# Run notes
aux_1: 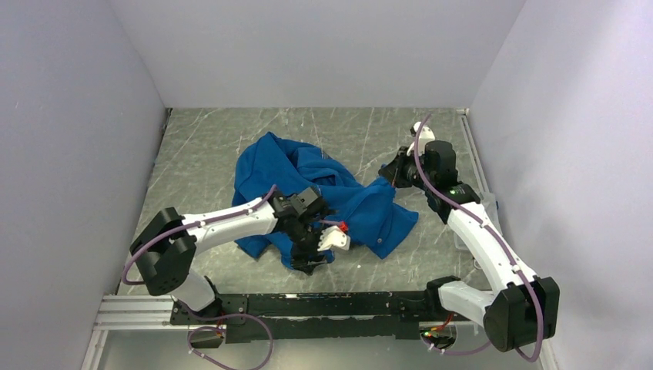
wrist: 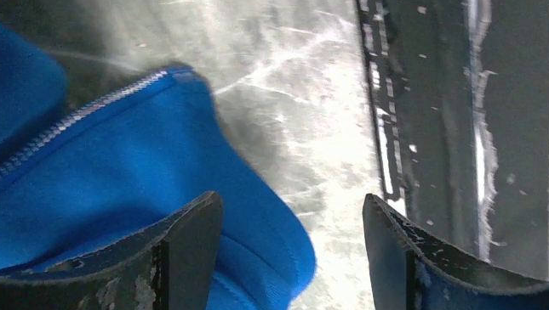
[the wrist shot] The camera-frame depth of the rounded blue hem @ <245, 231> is 198 mm.
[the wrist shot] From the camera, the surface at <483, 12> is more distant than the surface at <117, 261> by 111 mm.
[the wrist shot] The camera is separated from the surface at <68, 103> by 182 mm.
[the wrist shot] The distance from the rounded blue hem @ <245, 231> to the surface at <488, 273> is 143 mm.
